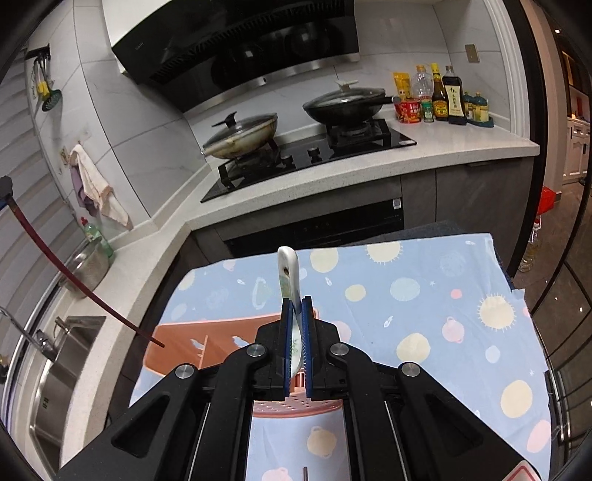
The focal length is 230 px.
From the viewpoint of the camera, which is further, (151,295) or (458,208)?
(458,208)

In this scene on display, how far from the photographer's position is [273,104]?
957 mm

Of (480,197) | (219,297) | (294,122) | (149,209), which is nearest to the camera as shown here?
(219,297)

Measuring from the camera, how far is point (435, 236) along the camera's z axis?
37.6 centimetres

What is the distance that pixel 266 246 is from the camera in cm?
76.6

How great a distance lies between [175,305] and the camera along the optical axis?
0.464m

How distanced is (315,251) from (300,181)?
0.269 m

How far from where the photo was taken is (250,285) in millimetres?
441

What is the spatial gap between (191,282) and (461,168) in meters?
0.826

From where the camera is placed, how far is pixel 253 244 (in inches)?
29.89

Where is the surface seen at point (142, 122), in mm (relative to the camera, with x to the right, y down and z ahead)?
(-626, -508, 661)

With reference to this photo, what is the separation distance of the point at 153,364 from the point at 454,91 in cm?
117.3

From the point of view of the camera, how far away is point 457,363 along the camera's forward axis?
212 mm

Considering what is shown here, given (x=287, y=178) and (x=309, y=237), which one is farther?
(x=309, y=237)

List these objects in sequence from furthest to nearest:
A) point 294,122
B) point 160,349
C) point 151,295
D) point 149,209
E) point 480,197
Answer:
point 294,122, point 149,209, point 480,197, point 151,295, point 160,349

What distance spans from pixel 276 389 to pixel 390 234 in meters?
0.415

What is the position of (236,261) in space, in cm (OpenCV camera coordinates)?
(-13.1, 2.8, 47.8)

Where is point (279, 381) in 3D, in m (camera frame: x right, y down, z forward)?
(-0.006, 0.044, 0.067)

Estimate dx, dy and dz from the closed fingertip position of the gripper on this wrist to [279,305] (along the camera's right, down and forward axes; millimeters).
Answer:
(-31, 60, 252)

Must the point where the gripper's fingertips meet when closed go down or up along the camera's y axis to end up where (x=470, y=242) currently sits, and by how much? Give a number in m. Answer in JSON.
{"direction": "up", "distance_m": 0.049}

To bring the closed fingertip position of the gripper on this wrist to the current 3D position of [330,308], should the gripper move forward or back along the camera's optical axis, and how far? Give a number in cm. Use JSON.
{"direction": "forward", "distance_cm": 22.1}

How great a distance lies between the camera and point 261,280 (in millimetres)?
441

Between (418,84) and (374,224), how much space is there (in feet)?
2.629

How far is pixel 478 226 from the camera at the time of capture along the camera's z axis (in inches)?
26.19

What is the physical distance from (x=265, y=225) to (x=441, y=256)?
511 millimetres

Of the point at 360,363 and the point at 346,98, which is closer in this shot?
the point at 360,363

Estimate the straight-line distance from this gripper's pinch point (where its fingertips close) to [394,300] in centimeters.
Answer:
24.5
